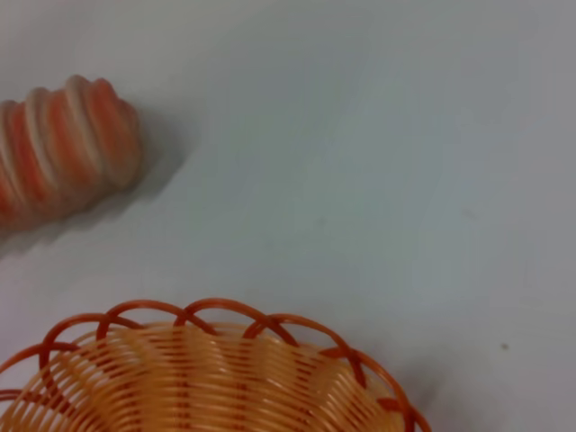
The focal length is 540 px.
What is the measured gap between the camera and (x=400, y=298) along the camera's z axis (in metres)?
0.230

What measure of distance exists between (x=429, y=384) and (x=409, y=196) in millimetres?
82

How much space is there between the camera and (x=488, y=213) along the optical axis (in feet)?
0.779

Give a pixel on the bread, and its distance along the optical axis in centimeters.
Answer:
[64,145], 24.9 centimeters

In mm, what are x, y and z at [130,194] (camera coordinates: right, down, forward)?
(-82, -11, 275)

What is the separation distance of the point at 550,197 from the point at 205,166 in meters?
0.160

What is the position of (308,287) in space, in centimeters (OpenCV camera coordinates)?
(0.6, 3.1, 23.9)

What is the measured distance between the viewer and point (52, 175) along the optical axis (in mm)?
250

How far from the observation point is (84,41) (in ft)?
1.062

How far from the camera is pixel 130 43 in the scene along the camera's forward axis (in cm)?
31.6

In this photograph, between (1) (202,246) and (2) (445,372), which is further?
(1) (202,246)

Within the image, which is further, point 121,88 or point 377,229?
point 121,88

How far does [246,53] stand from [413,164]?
0.371ft

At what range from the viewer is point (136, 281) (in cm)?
25.6

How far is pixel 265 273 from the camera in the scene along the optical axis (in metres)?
0.245

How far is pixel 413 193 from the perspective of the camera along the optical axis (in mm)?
247

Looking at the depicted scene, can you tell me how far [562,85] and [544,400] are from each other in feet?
0.468

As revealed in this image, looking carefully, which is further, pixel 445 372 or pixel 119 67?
pixel 119 67
